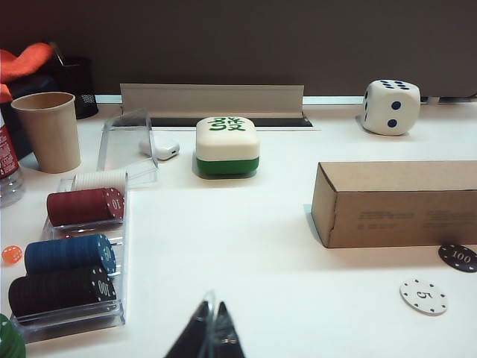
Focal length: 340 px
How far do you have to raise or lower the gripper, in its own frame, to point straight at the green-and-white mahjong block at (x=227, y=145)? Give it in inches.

Go 3.6 inches down.

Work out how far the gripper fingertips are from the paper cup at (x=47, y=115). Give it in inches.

It measures 16.4 inches.

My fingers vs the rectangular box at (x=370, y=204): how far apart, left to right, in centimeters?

12.6 centimeters right, more or less.

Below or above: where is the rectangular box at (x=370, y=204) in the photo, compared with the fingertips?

The rectangular box at (x=370, y=204) appears above the fingertips in the photo.

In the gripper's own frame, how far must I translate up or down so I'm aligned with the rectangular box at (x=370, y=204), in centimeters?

Move 9.7 centimeters down.

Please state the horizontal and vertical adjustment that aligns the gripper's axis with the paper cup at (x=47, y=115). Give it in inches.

The gripper should go 9.4 inches left and 2.2 inches down.

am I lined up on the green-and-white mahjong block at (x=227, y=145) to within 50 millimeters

No.

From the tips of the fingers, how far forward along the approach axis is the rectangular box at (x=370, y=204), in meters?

Looks like 0.207 meters.

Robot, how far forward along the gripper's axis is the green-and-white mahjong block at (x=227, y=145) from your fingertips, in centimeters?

About 33.7 centimeters along the axis.

